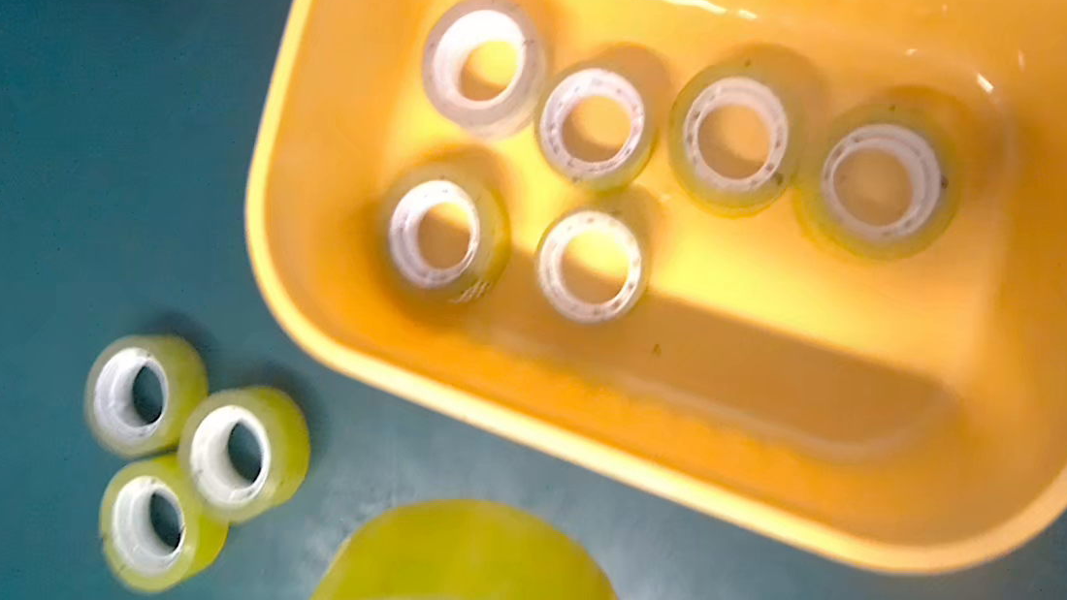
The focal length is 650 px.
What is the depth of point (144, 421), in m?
0.29
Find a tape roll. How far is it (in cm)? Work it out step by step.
Pixel: (136, 435)
Edge pixels: (85, 396), (204, 396)
Size in pixels = 204 - 85 = 119 px
Actual size ~ 4.8 cm
Distance = focal length * actual size / size in pixels = 650 * 4.8 / 119 = 26.2 cm
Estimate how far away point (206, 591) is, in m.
0.28
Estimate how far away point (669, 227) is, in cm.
24.6
